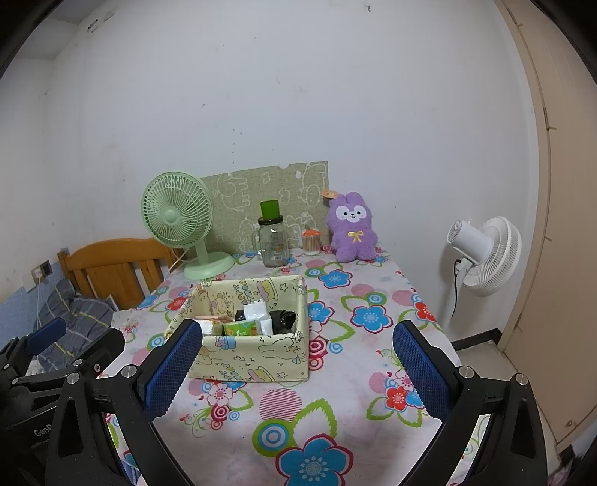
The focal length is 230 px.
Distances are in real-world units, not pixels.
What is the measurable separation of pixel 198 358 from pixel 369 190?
26.80 inches

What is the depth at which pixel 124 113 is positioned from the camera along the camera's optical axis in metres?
0.615

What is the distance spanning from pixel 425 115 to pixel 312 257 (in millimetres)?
640

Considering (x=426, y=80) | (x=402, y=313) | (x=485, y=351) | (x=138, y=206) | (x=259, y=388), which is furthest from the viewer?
(x=485, y=351)

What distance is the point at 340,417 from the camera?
22.6 cm

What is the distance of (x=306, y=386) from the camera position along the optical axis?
0.280 m

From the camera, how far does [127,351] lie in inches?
13.56

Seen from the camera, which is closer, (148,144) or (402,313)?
(402,313)

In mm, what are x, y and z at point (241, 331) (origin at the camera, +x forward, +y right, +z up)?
(307, -82, -126)

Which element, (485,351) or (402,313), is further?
(485,351)

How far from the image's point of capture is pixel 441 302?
0.869 metres

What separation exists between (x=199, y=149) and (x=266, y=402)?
74.5 cm

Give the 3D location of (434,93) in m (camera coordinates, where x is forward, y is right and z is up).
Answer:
(0.592, 0.486, 0.543)

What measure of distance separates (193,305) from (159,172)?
60.7 centimetres

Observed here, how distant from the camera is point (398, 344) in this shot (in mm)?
98

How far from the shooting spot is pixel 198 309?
0.367 m

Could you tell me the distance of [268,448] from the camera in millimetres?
189

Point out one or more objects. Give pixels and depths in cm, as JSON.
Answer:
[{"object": "small orange-capped jar", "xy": [310, 242], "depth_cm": 70.2}, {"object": "green lid", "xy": [270, 209], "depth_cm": 62.7}, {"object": "green desk fan", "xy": [180, 220], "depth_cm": 53.9}, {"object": "purple plush rabbit", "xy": [352, 232], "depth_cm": 64.0}]
